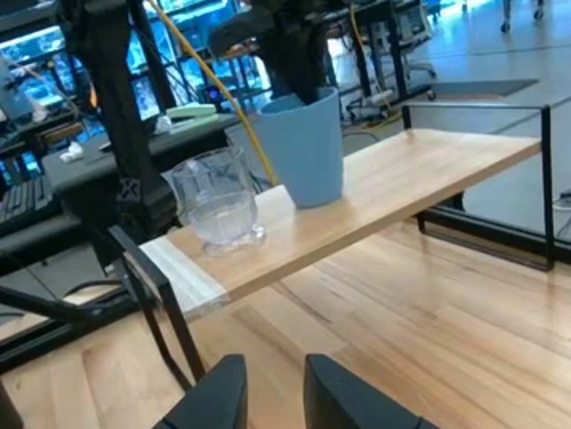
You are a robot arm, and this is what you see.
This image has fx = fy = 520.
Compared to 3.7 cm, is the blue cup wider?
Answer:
yes
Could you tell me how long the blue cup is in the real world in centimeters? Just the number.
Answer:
11.4
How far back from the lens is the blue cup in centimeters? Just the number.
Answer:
47.8
